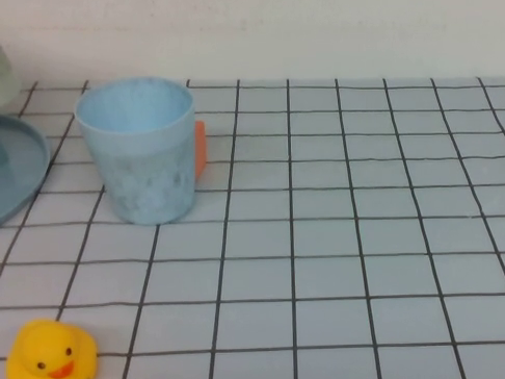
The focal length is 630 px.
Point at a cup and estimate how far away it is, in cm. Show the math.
Position in the image: (135, 120)
Opposite edges: (133, 78), (137, 223)
Size in the image = √((137 − 133)² + (223 − 78)²) = 145 px
True size ≈ 10.2 cm
Distance from the camera = focal length × true size ÷ size in the image = 630 × 10.2 ÷ 145 = 44.3 cm
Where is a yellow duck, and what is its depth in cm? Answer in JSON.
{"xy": [52, 359], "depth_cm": 31.2}
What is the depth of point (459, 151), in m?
0.522
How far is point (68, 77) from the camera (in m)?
0.582
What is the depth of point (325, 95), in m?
0.578
